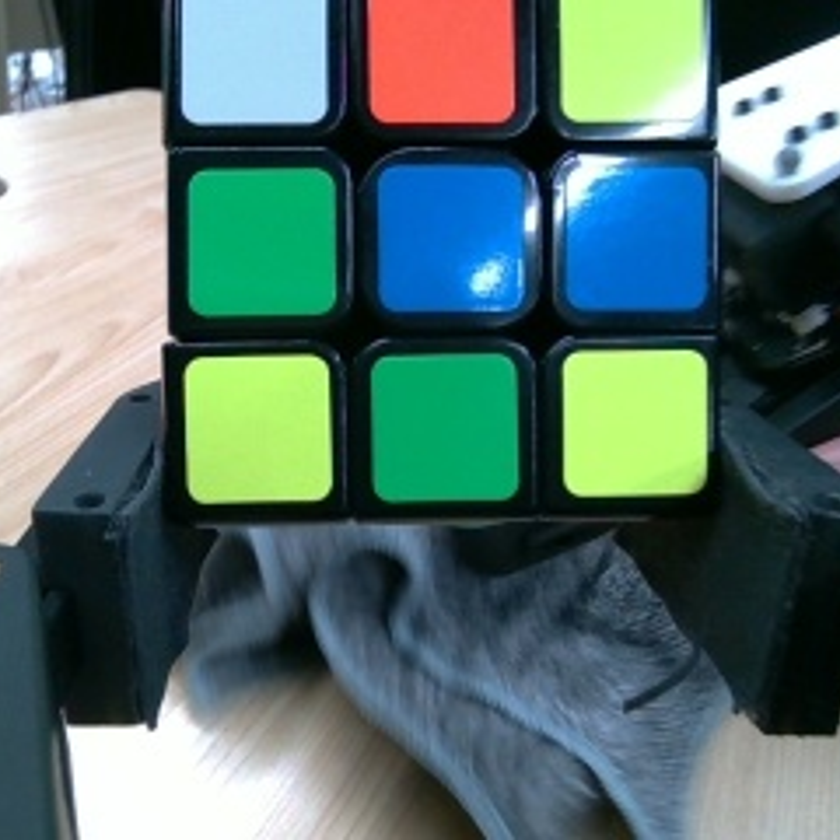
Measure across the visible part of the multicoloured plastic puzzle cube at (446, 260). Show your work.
Physical size: about 5.8 cm
Edges: (169, 260), (715, 260)
Size in the image = 715 - 169 = 546 px
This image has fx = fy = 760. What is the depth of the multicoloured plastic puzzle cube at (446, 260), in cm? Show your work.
Depth = focal length * physical size / size in the image = 760 * 5.8 / 546 = 8.1 cm
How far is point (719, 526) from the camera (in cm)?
8.3
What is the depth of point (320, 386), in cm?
8.1
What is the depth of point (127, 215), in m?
0.441
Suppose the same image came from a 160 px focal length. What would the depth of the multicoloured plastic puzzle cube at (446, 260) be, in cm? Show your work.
Depth = focal length * physical size / size in the image = 160 * 5.8 / 546 = 1.7 cm
